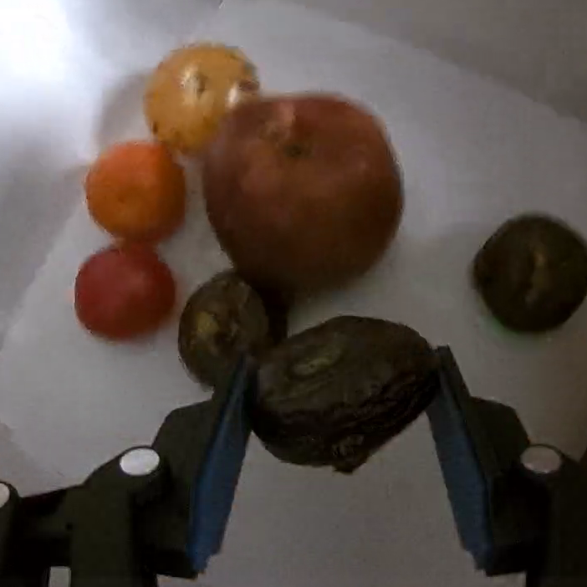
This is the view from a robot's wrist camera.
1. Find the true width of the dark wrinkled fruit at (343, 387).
approximately 3.9 centimetres
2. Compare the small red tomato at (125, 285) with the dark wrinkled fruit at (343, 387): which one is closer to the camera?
the dark wrinkled fruit
